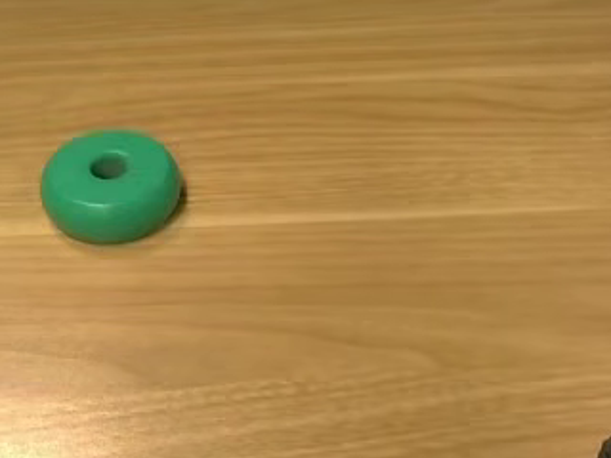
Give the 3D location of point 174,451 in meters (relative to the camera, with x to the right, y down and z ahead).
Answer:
(-0.041, 0.070, 0.233)

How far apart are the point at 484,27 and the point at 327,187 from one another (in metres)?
0.183

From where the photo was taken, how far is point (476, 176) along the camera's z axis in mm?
346

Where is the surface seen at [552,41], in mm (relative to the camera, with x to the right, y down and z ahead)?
(142, -109, 445)

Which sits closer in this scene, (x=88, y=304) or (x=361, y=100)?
(x=88, y=304)

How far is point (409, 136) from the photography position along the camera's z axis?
0.365 metres

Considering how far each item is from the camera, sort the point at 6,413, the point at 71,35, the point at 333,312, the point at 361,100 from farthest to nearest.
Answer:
the point at 71,35
the point at 361,100
the point at 333,312
the point at 6,413

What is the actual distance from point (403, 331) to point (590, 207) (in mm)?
116

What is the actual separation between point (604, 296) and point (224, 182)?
6.33 inches

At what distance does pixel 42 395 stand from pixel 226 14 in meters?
0.277

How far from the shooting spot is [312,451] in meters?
0.237

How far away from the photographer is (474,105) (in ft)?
1.276

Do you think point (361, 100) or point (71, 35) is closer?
point (361, 100)

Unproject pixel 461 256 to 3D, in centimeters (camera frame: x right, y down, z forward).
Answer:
(6.2, 1.1, 30.7)

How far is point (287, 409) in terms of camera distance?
0.813 feet

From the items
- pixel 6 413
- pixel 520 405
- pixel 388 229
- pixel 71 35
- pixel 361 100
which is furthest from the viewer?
pixel 71 35

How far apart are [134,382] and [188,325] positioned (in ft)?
0.100

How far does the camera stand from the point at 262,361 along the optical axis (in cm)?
26.1

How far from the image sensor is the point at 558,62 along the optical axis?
0.427m

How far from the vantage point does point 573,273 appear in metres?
0.306

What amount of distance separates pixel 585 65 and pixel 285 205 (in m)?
0.209

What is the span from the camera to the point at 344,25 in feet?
1.453

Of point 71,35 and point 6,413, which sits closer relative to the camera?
point 6,413
